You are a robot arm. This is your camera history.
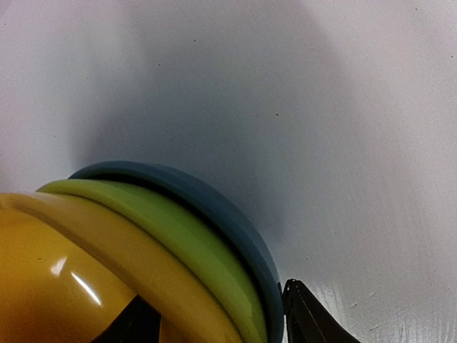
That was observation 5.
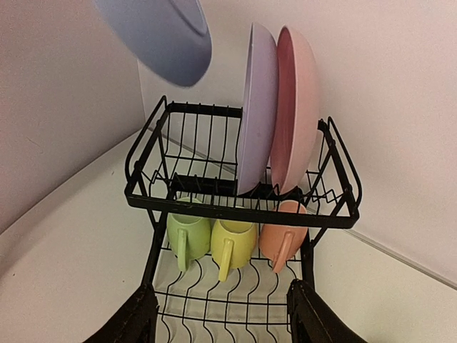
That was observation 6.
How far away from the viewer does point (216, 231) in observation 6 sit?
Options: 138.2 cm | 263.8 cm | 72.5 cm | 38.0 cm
38.0 cm
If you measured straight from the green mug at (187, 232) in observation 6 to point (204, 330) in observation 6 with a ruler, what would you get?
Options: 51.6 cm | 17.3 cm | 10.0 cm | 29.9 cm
17.3 cm
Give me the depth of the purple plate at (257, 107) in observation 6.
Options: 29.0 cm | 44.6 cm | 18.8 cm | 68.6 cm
18.8 cm
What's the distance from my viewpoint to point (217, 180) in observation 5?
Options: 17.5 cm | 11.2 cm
11.2 cm
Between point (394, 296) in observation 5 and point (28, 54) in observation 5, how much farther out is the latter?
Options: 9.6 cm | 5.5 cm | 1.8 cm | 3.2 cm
5.5 cm
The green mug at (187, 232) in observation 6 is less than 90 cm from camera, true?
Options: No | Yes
Yes
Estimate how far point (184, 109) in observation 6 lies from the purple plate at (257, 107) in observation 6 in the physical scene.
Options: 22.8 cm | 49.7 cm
22.8 cm
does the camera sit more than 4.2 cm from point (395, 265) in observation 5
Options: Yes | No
Yes
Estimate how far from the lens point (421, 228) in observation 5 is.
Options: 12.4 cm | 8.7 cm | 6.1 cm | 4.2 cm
8.7 cm
